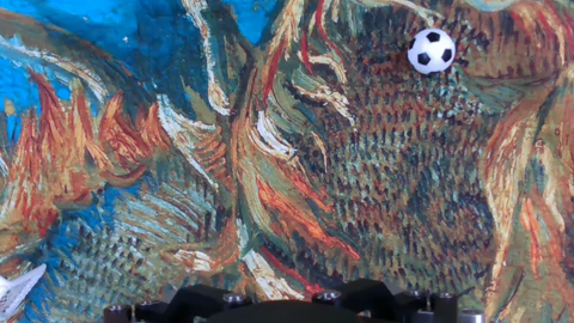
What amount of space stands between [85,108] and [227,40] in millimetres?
130

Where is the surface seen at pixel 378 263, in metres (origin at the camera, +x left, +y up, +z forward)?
(-0.077, -0.086, 0.456)

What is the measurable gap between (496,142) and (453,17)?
0.363 ft

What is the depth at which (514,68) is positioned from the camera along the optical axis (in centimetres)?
44.9

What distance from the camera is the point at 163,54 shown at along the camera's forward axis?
0.444 meters

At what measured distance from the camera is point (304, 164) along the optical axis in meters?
0.451

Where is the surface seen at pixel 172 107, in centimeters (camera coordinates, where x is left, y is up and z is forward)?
(9.5, 4.5, 44.6)

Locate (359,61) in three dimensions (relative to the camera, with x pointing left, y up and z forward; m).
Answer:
(-0.060, 0.083, 0.447)

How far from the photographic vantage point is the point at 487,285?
459mm

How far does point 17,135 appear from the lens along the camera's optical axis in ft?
1.455

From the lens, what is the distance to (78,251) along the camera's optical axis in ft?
1.472

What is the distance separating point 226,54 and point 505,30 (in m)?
0.232

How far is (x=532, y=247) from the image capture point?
0.458 meters

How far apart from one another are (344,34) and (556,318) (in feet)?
0.981

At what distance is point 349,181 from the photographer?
45.3 cm

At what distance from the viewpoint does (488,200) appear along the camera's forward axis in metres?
0.455

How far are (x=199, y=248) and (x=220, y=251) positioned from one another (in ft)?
0.059

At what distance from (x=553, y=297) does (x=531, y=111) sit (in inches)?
6.20
